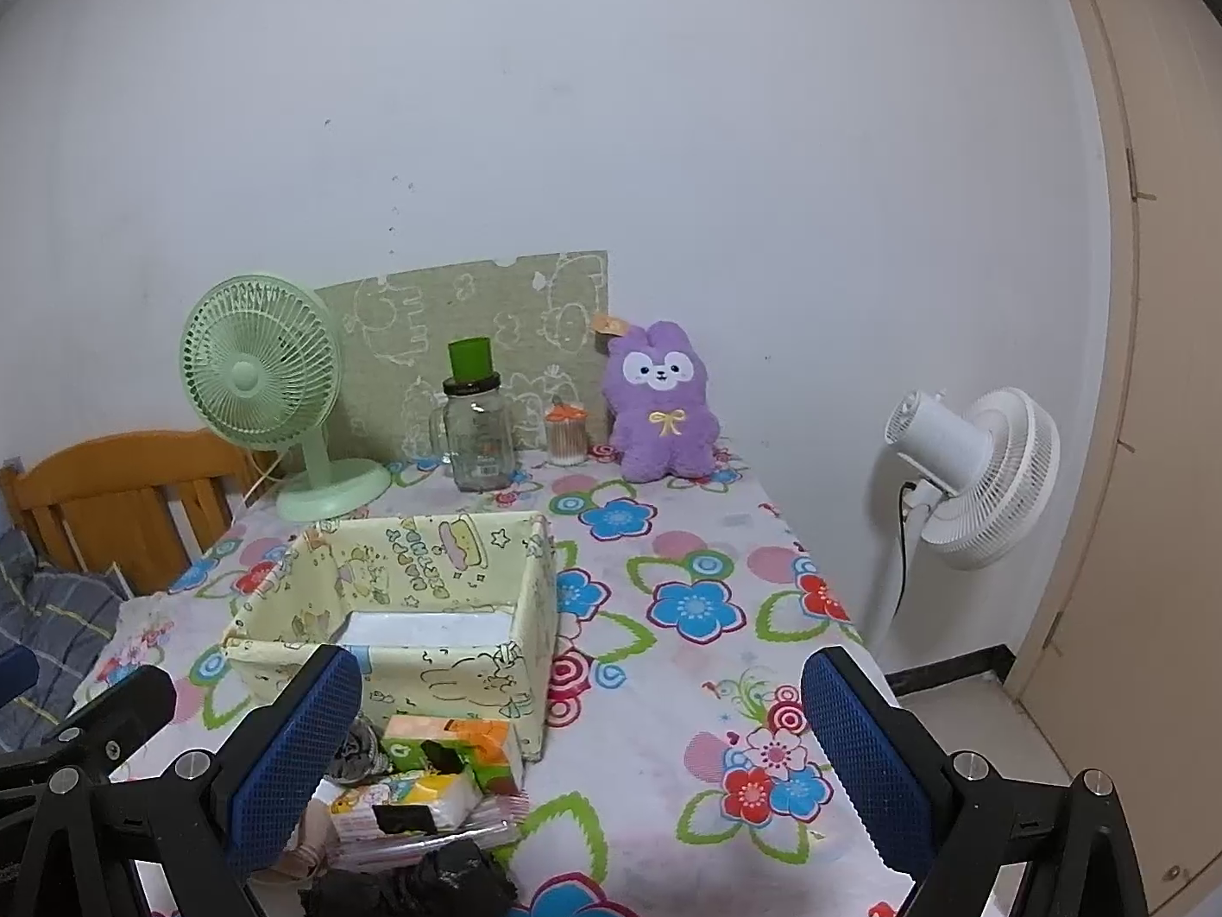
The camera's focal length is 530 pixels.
1. In this wrist-camera shot, is the white floor fan to the right or the left of the yellow cartoon-print fabric box at (418, 564)?
[A] left
[B] right
B
2. From the purple plush, which vertical direction in the image leads to the yellow cartoon-print fabric box at (418, 564)? Choose up or down.
[A] up
[B] down
B
3. Check this for me: is the purple plush narrower than 0.07 m?
[A] Yes
[B] No
B
